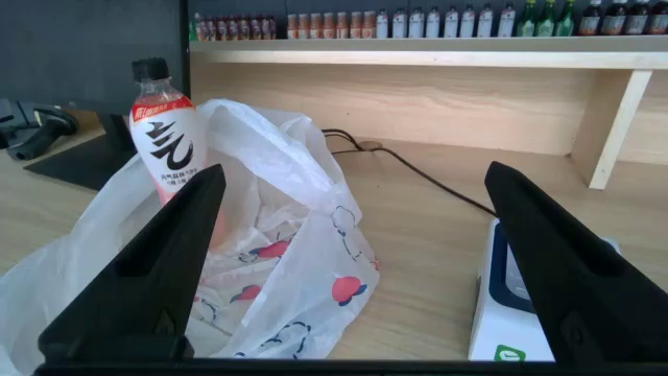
In the comparison between point (151, 159) and point (125, 320), the closer to the camera is point (125, 320).
Point (95, 144) lies at roughly 69.5 centimetres from the camera.
In camera coordinates, point (600, 202) has a depth of 45.3 centimetres.
